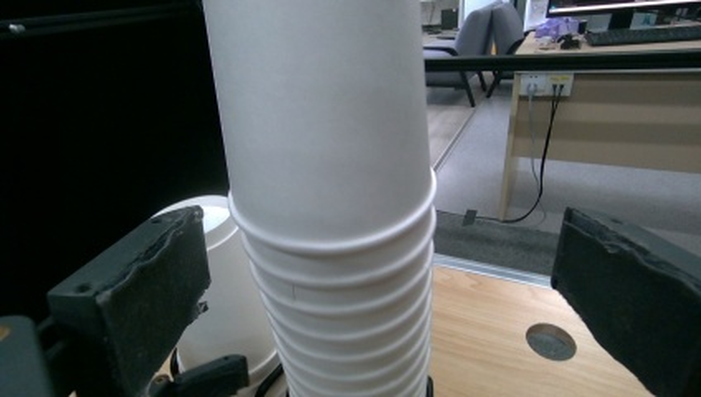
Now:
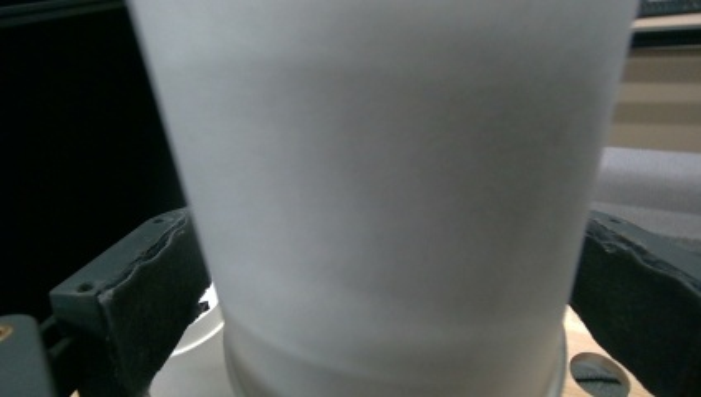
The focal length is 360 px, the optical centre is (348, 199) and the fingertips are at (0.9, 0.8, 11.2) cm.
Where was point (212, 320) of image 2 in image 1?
[229, 225]
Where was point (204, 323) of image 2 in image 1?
[222, 228]
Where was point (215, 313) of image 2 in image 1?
[231, 221]
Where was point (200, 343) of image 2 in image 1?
[221, 243]
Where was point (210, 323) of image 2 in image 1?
[228, 227]
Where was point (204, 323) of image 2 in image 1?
[222, 228]
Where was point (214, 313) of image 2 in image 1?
[230, 220]
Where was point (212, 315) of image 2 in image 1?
[229, 221]
